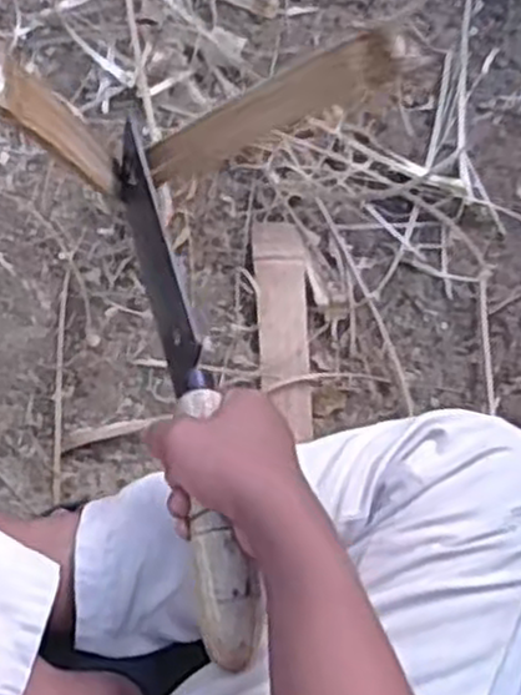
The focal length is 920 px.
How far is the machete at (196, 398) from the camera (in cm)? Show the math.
Opposite edges: (130, 116), (235, 673)
Physical size ~ 36.2 cm
Size in the image = sqrt((235 - 130)**2 + (673 - 116)**2) = 567 px
Depth = focal length * physical size / size in the image = 920 * 36.2 / 567 = 58.7 cm
